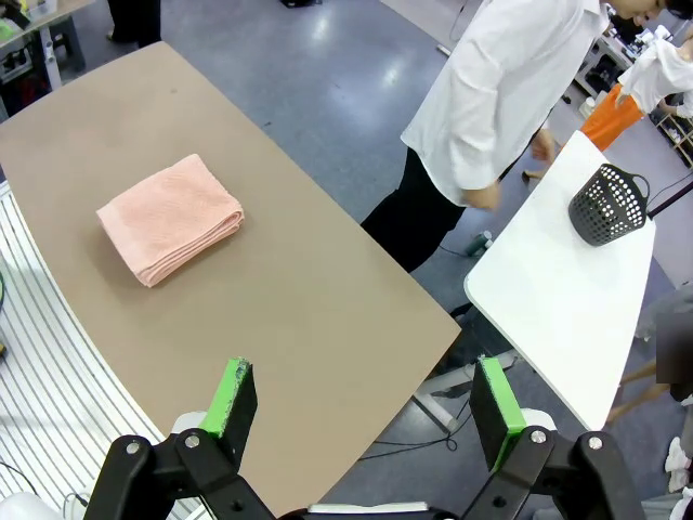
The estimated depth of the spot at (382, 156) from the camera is 221 cm.
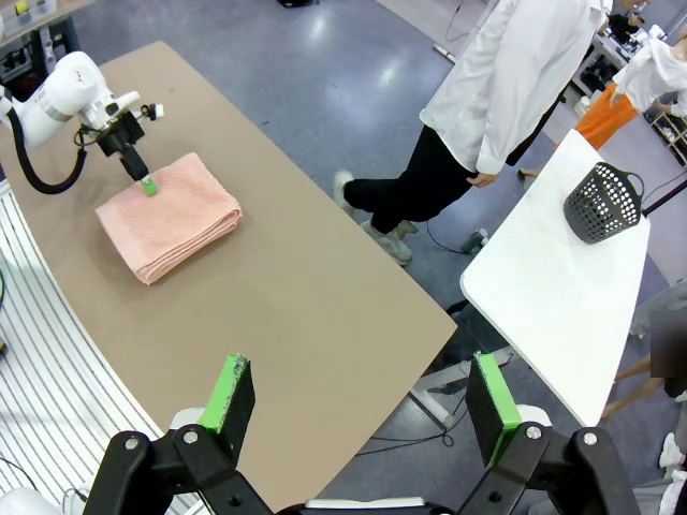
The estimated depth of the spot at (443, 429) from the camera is 168 cm.
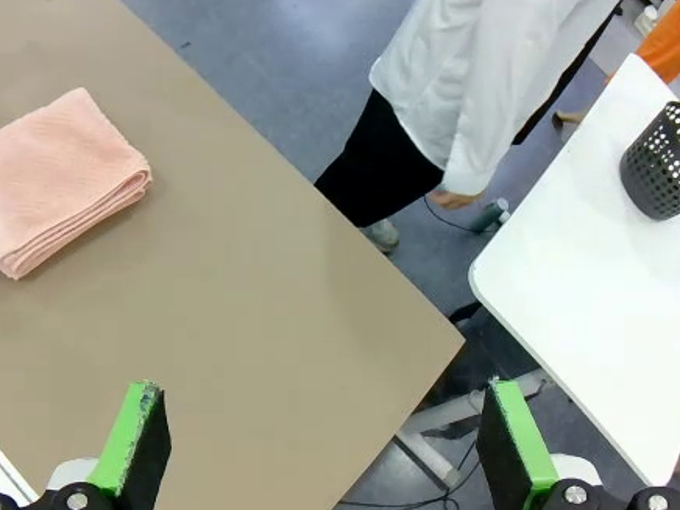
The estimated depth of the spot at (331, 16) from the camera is 237 cm.
